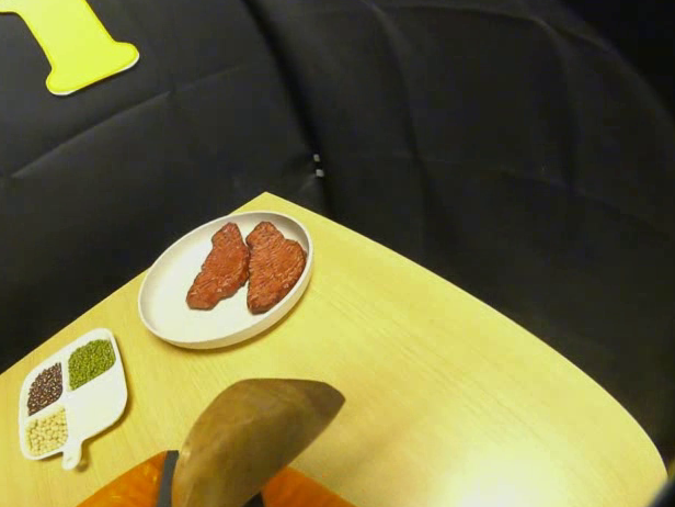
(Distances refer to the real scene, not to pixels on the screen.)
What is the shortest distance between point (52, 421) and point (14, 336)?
316mm

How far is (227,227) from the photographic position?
16.75 inches

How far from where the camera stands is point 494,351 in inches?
9.37

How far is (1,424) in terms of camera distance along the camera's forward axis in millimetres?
227

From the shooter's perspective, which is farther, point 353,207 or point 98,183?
point 353,207

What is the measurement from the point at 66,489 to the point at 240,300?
27.5 centimetres

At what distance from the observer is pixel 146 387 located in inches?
10.36

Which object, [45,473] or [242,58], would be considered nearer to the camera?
[45,473]

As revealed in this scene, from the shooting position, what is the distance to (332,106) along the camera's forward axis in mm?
705

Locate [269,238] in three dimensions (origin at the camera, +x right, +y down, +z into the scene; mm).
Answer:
(-75, -19, 386)

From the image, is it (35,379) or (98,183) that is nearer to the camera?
(35,379)

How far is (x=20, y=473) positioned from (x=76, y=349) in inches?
7.29

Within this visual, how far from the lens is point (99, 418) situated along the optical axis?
0.226m

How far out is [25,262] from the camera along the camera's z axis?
0.392 meters

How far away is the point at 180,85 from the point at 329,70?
297 millimetres

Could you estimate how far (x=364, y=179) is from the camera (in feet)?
2.611

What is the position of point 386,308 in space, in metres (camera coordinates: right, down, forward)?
(0.042, 0.050, 0.292)
